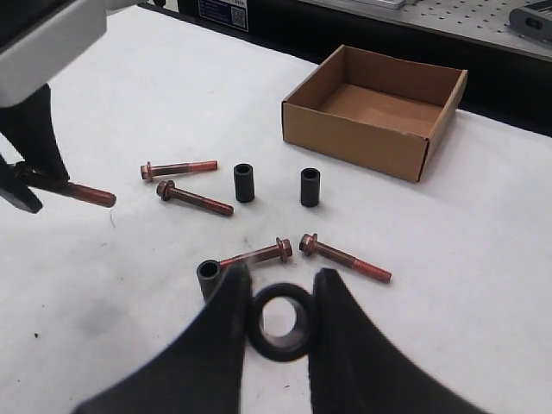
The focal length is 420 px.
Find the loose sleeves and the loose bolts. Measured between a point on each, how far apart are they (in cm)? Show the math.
Loose sleeves: at (243, 181), depth ≈ 36.2 cm
Loose bolts: at (344, 258), depth ≈ 32.2 cm
Gap across the image ≈ 10.1 cm
Depth gap = 36.2 - 32.2 = 4.0 cm
Distance = √(gap across the image² + depth gap²) = √(10.1² + 4.0²) = 10.9 cm
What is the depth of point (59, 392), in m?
0.257
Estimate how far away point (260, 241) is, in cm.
34.2
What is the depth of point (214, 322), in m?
0.084
